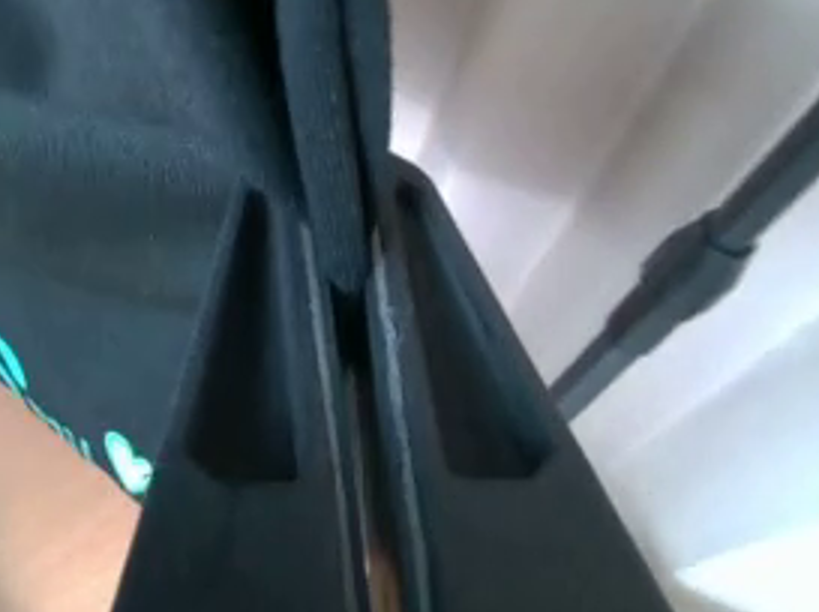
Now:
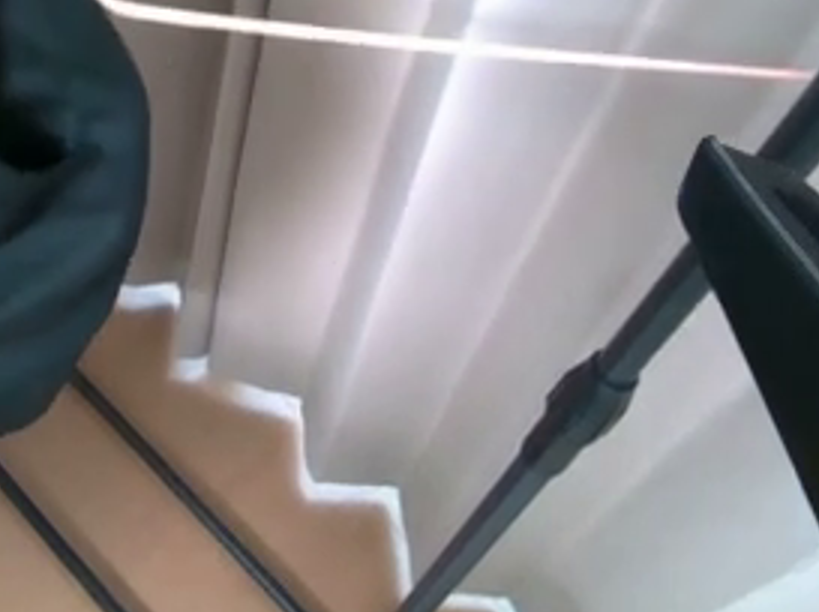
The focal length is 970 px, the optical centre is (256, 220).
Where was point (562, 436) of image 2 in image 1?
[656, 309]
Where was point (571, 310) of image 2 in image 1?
[671, 193]
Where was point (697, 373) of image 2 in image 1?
[808, 269]
